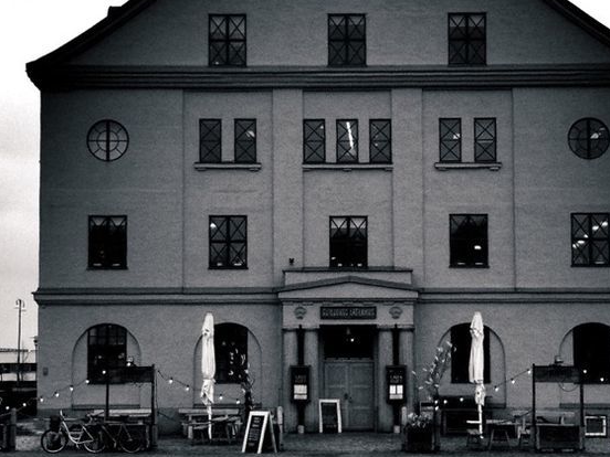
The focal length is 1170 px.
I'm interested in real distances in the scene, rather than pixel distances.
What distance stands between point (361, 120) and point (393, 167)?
1.88 metres

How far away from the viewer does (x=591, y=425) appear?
109 ft

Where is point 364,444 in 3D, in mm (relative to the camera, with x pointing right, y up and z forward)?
(1618, -5902, 31648)

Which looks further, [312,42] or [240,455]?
[312,42]

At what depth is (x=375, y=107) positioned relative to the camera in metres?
38.4

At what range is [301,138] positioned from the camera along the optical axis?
38180 millimetres

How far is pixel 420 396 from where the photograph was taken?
36.4 meters

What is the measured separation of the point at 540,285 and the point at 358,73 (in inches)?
357

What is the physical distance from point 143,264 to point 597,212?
48.5ft

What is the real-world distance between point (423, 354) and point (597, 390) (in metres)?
5.59

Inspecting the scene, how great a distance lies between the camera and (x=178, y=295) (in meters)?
37.4

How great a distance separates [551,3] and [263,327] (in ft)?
46.8

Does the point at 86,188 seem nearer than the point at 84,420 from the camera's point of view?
No

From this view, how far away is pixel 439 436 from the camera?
1164 inches

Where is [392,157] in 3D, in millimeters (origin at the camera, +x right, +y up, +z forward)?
(2872, 2322, 38084)

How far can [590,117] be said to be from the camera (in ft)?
125

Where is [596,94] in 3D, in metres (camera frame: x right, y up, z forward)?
(9.55, 4.40, 38.18)

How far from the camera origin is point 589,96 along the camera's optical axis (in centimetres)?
3815

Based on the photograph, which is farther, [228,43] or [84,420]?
[228,43]

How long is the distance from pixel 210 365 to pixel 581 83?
15.7 meters

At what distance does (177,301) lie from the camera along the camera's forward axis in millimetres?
37457
